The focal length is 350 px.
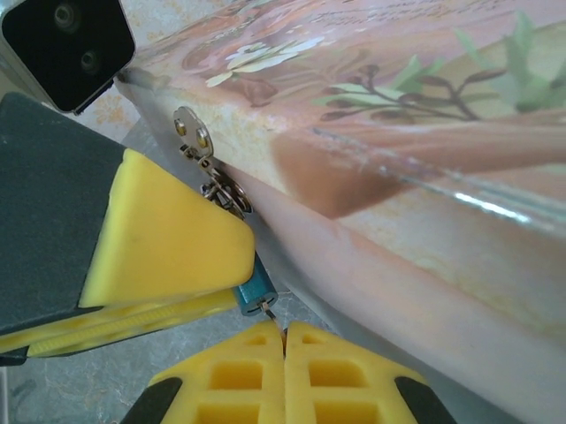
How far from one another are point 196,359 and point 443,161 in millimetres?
60

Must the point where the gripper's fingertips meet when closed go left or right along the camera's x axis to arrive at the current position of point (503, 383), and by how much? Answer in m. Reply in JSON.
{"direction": "right", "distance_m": 0.035}

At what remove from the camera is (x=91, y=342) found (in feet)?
0.34

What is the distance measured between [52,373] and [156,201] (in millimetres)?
352

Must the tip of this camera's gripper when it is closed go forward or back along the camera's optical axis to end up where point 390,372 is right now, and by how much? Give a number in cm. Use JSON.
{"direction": "back", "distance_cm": 2.8}

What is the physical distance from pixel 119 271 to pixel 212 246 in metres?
0.02

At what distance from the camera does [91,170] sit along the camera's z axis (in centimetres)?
7.5

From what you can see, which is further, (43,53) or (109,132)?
(109,132)

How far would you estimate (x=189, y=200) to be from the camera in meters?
0.08

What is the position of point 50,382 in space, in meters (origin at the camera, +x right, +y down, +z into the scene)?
(-0.220, 0.162, 0.319)

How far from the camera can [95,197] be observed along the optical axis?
0.07 meters

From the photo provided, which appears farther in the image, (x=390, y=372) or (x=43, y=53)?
(x=43, y=53)

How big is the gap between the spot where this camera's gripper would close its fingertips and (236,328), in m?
0.14

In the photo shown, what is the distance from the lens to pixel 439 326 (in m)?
0.06

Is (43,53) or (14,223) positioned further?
(43,53)

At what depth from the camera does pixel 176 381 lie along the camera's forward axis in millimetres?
63

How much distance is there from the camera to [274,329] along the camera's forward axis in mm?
85

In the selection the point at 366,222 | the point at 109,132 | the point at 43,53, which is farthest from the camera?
the point at 109,132

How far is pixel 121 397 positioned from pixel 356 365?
0.832 feet

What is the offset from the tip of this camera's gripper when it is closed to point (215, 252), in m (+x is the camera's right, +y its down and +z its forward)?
(-0.017, -0.025, -0.010)

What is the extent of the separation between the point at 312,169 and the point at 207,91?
42 millimetres

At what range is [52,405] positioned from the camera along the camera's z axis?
29.9cm

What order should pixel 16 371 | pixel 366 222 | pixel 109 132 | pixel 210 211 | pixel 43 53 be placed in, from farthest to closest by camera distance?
1. pixel 109 132
2. pixel 16 371
3. pixel 43 53
4. pixel 210 211
5. pixel 366 222

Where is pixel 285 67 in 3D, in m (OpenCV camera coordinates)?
(0.000, -0.034, 0.083)

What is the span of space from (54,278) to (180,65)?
0.08 metres

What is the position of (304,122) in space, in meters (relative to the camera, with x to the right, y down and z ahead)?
(0.003, -0.015, 0.061)

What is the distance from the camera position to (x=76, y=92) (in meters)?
0.13
